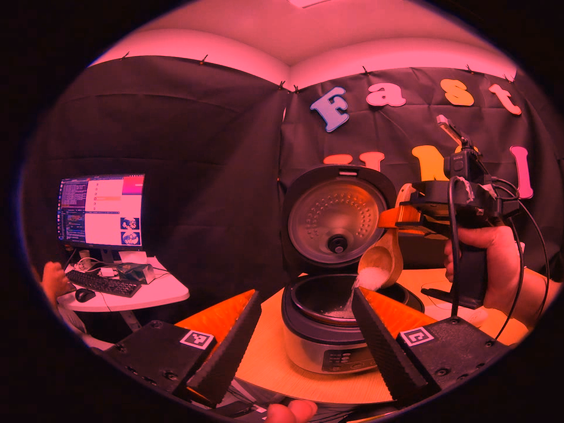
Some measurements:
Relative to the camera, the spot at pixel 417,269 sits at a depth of 63.3cm.
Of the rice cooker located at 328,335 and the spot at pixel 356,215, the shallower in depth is the rice cooker located at 328,335.
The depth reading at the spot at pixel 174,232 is 69.2cm.
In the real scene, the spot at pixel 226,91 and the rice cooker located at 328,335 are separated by 110.9cm, point to point.
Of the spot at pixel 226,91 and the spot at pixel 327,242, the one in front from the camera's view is the spot at pixel 327,242.
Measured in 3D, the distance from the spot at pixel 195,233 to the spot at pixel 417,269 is 99.7cm.
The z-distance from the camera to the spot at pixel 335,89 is 85.0cm.
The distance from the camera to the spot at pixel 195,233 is 75.0cm.
